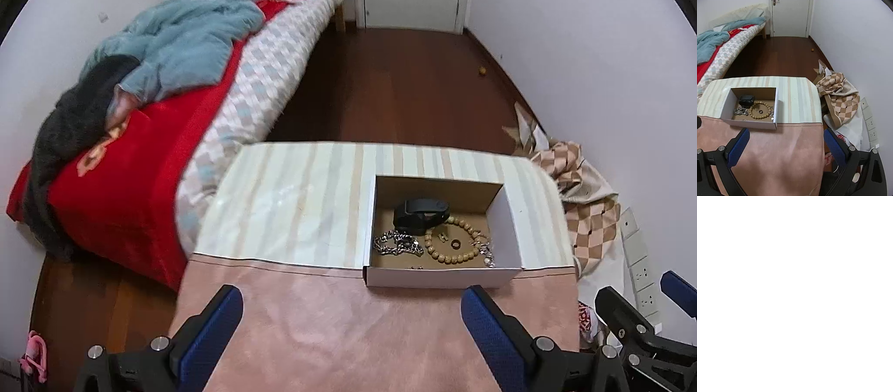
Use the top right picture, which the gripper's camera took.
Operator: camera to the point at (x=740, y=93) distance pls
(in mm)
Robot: ~292 mm.
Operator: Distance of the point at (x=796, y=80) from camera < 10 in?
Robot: No.
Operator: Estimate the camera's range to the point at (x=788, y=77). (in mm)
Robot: ~413 mm.
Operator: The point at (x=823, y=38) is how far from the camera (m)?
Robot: ~1.227 m.
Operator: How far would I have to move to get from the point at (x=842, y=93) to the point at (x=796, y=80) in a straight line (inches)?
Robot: ~17.5 in.
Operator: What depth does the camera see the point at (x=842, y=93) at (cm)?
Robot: ~65.9 cm.
